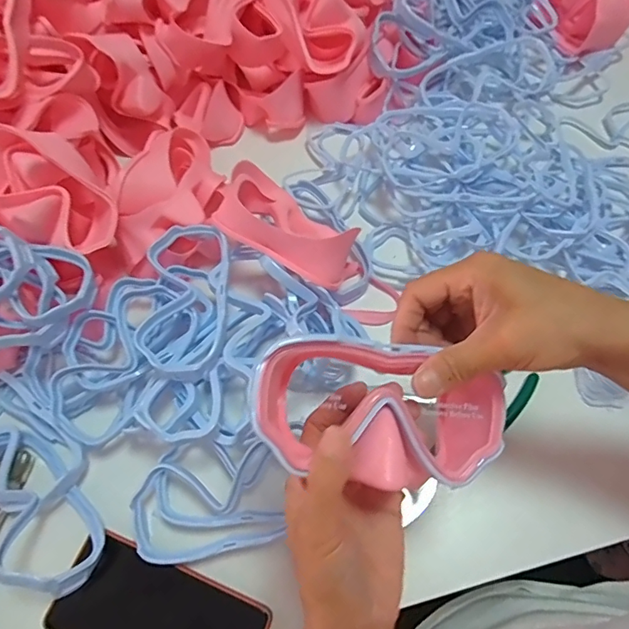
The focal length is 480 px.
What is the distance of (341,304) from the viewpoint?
478 mm

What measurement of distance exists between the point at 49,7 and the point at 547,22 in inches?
23.51

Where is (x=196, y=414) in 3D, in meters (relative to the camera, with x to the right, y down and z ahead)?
(-0.102, 0.087, 0.414)

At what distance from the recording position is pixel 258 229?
433mm

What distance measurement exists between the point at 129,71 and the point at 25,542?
1.537 ft

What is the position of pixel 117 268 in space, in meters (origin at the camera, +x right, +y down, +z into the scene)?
(-0.208, -0.049, 0.504)

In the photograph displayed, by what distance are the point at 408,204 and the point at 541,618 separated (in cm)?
40.2

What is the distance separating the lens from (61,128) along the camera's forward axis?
0.500 meters

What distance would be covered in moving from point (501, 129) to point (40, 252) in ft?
1.606

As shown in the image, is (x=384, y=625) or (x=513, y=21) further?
(x=513, y=21)

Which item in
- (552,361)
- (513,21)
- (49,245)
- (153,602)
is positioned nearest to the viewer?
(552,361)

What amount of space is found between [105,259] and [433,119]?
399 mm

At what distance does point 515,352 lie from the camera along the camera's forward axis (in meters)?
0.246

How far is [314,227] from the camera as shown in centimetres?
49.6

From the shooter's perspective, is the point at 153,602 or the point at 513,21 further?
the point at 513,21

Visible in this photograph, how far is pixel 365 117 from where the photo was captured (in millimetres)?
575

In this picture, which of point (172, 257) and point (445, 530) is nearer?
point (445, 530)

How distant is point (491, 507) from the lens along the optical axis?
1.330 feet

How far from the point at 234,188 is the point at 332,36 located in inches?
9.62

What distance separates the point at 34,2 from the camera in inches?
19.69

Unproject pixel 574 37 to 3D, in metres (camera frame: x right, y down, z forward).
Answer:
(0.342, -0.364, 0.629)

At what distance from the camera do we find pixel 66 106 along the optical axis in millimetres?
492

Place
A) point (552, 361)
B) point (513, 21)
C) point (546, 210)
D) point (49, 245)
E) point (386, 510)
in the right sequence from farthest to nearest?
1. point (513, 21)
2. point (546, 210)
3. point (49, 245)
4. point (386, 510)
5. point (552, 361)
